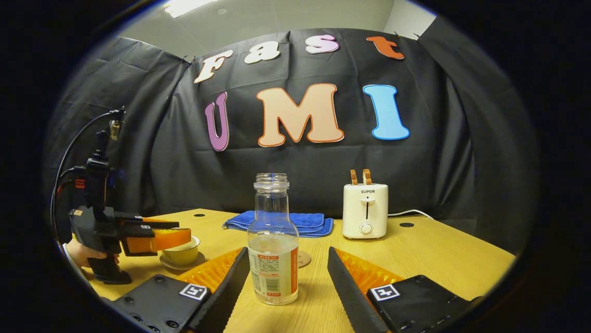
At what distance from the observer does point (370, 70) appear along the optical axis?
23.43 inches

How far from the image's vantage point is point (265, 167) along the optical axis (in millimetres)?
699

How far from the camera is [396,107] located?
555 mm

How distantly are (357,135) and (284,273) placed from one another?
0.582 m

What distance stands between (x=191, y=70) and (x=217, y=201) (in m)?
1.279

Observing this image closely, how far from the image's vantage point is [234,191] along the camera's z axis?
74.7cm

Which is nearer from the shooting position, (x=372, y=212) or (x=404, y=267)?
(x=404, y=267)

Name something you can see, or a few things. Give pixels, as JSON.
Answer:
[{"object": "water bottle", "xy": [272, 247]}]

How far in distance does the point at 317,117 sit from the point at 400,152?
363mm

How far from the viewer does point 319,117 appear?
64.0cm

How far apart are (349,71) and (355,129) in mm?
339

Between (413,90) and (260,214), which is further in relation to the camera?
(413,90)

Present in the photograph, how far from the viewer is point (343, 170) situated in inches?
24.01

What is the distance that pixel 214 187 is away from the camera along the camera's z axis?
0.780 m

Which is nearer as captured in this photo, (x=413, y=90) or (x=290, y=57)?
(x=413, y=90)

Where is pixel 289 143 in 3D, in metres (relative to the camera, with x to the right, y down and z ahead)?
(-0.024, -0.105, 0.671)

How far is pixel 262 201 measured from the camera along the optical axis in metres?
0.170

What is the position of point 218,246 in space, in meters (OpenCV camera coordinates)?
(-0.197, 0.227, 0.345)
